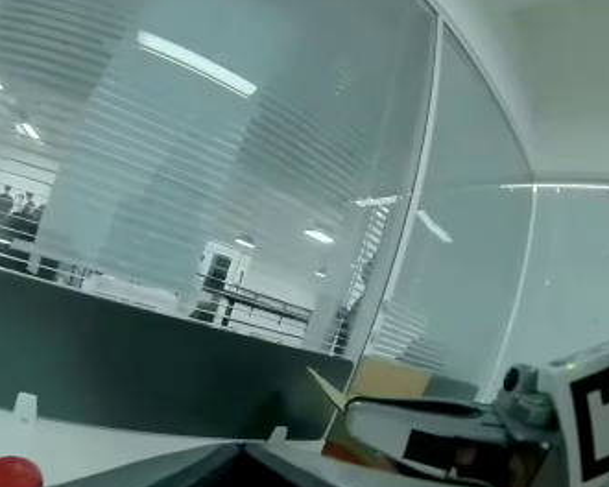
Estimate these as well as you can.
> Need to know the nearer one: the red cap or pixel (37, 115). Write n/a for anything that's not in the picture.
red cap
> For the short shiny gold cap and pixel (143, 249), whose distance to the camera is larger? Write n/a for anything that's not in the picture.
n/a
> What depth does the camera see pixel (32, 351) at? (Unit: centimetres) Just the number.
27.8
